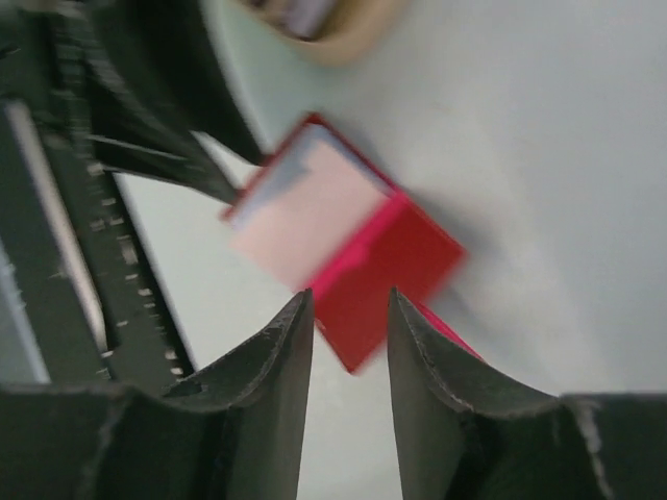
> The spot at pixel (224, 92) to the spot at pixel (550, 145), how far, in millimeters? Just the number.
199
> Need the closer of the spot at pixel (550, 145) and the spot at pixel (5, 94) to the camera.
spot at pixel (550, 145)
> Which is the closer of the two, the spot at pixel (243, 49) or the spot at pixel (224, 92)?
spot at pixel (224, 92)
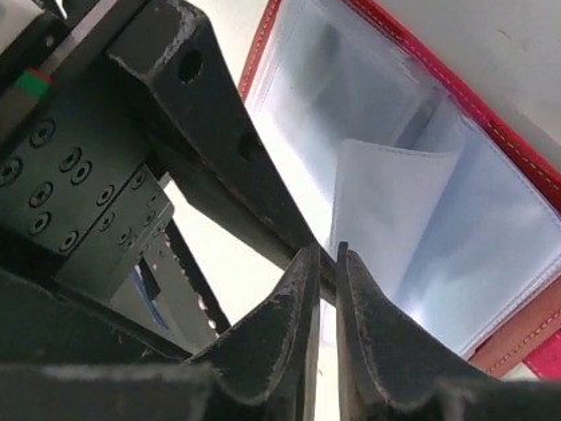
> The spot at pixel (315, 43) to the spot at pixel (123, 240), how far, in millimeters? Just the number.
95
> Need the closer of the spot at pixel (305, 133) and the spot at pixel (363, 30) to the camera.
spot at pixel (363, 30)
> Which is the closer of the two, the spot at pixel (315, 43) or the spot at pixel (165, 303)?
spot at pixel (315, 43)
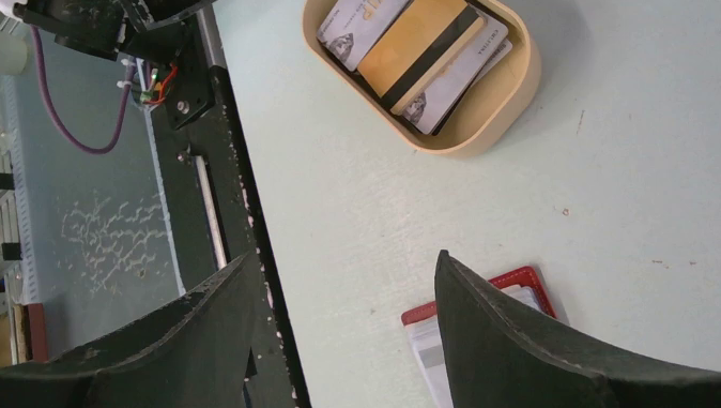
> The spot at pixel (333, 220) to the spot at pixel (690, 230), how far, in millimeters? Just the number.
248
> Need the closer of the spot at pixel (243, 217) and the spot at pixel (417, 49) to the camera.
spot at pixel (417, 49)
> Which is the closer of the two, the spot at pixel (627, 87) or the spot at pixel (333, 220)?
spot at pixel (627, 87)
